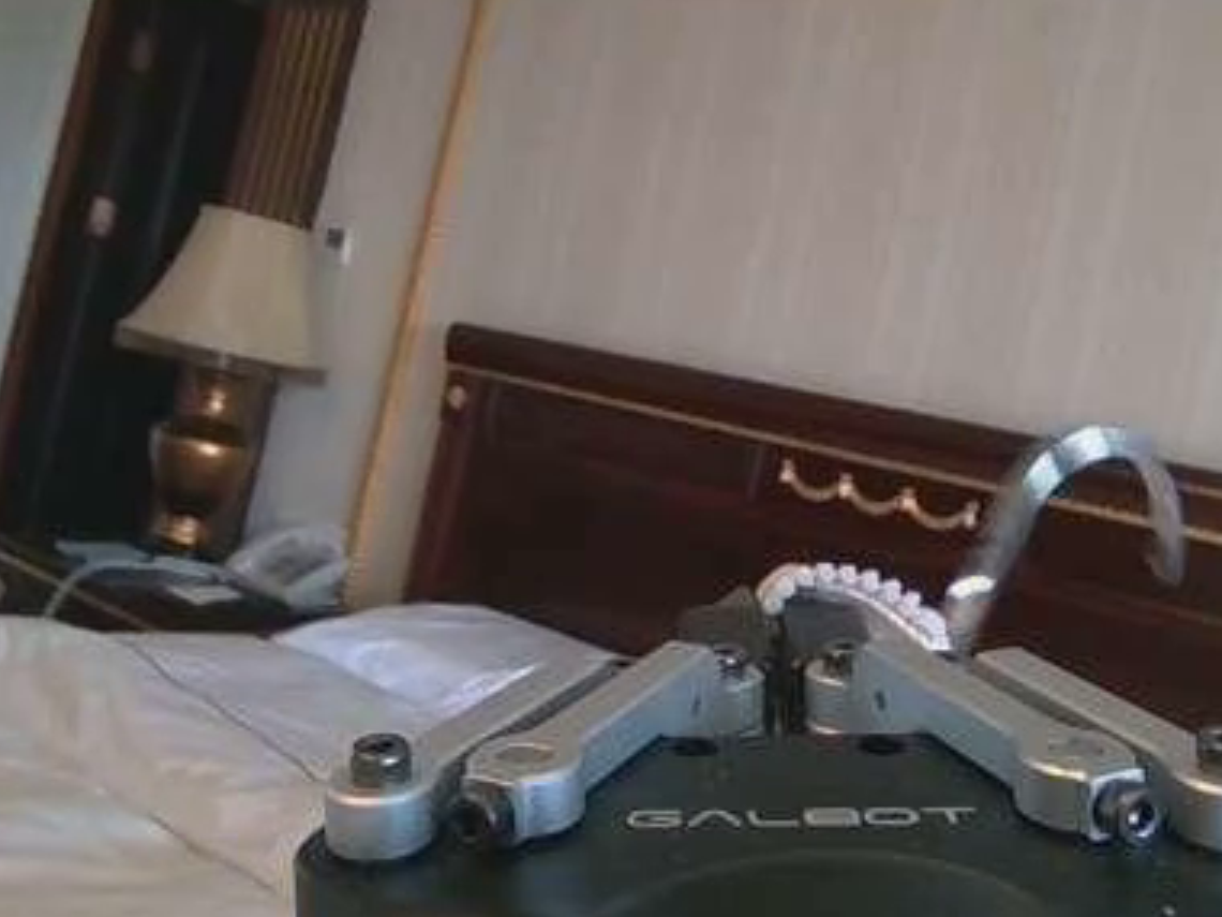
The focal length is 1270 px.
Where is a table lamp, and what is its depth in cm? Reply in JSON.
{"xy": [226, 310], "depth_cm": 257.4}
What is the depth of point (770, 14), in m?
2.369
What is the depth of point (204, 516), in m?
2.667
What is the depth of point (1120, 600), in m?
1.831
